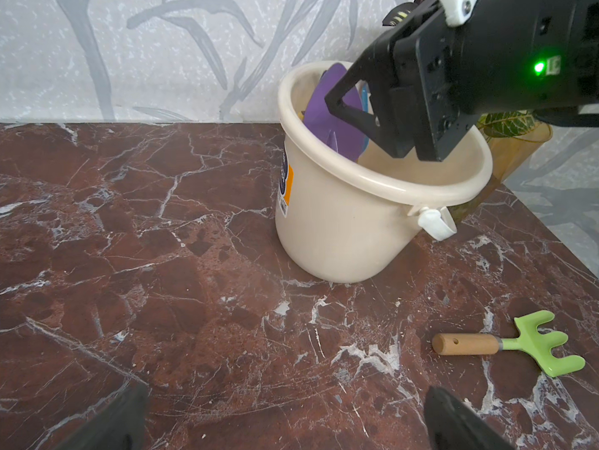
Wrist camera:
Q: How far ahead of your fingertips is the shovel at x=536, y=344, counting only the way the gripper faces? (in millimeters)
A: About 210 millimeters.
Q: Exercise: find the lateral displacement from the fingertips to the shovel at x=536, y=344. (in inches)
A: I'd say 13.0 inches right.
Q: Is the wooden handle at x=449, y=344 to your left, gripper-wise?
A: no
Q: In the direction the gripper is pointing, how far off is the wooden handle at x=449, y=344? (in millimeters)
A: That'd be 180 millimeters.
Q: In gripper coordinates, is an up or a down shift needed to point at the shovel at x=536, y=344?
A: Shift down.
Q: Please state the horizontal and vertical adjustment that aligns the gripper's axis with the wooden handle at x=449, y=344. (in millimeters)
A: Go 192 millimeters right and 159 millimeters down.
